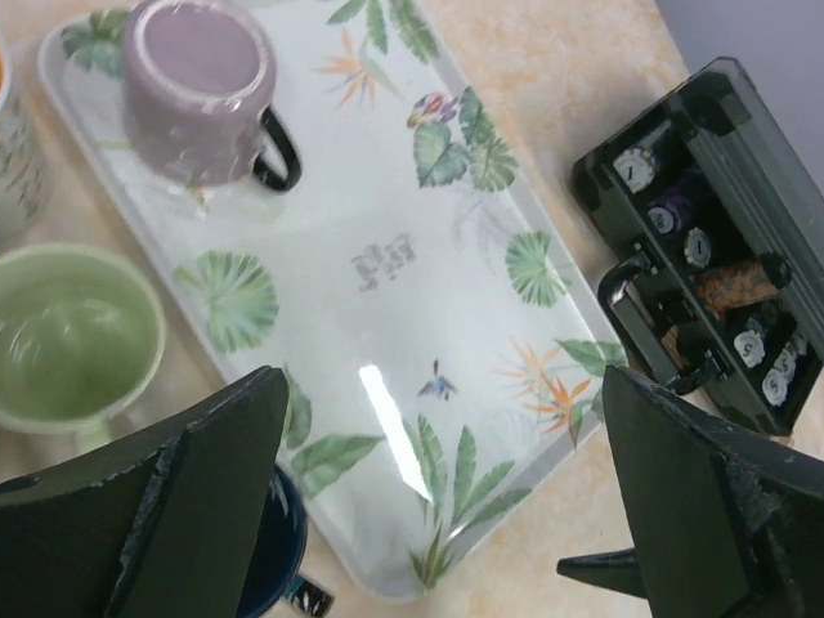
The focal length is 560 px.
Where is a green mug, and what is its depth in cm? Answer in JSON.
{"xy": [53, 325], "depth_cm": 32.4}
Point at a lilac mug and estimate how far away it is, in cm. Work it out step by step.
Location: (200, 70)
Opposite edges: (125, 95), (272, 95)
Apparent size = 272 - 125 = 147 px
Physical size ≈ 8.1 cm
Distance = focal length · physical size / apparent size = 560 · 8.1 / 147 = 30.9 cm
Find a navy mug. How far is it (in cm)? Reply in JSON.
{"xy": [276, 585], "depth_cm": 27.9}
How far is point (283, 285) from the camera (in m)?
0.392
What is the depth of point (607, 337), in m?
0.514
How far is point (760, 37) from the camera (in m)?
0.688
